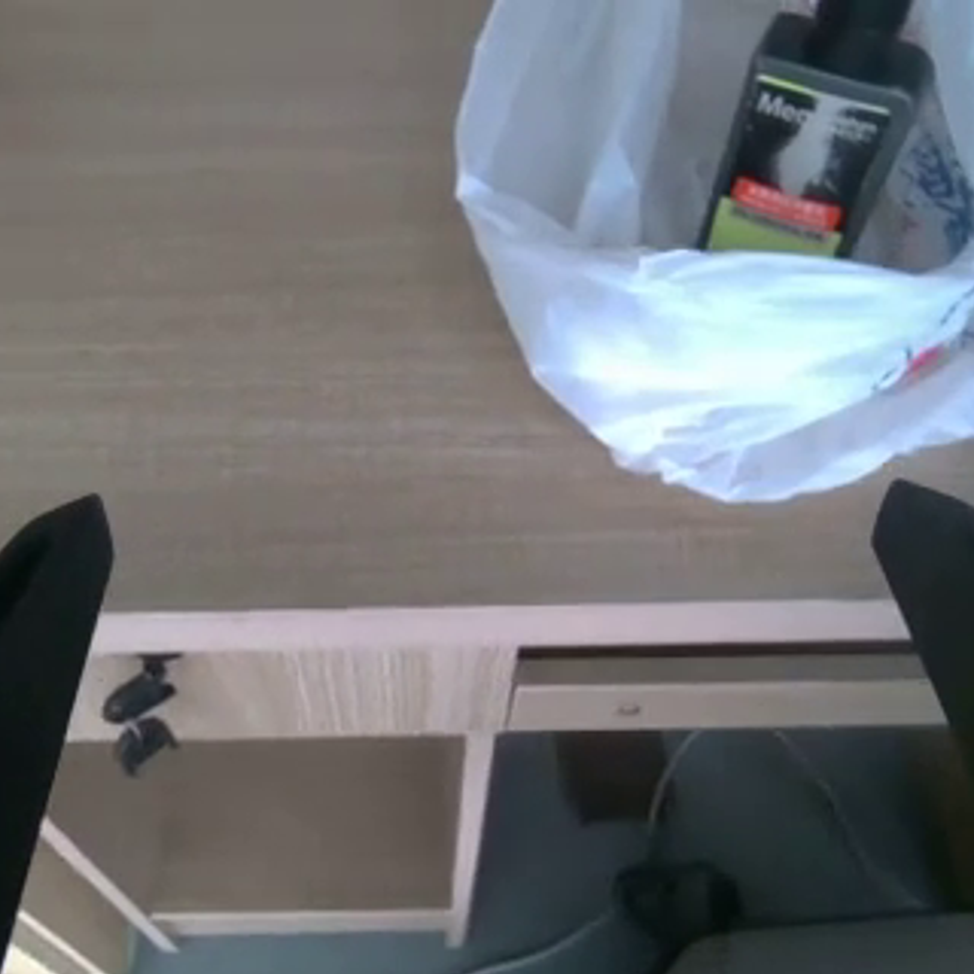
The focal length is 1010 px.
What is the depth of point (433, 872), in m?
0.85
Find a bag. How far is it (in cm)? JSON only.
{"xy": [756, 369], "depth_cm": 32.1}
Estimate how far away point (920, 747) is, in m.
1.00
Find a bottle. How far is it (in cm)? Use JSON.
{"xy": [838, 77], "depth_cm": 34.3}
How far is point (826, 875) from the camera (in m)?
0.95
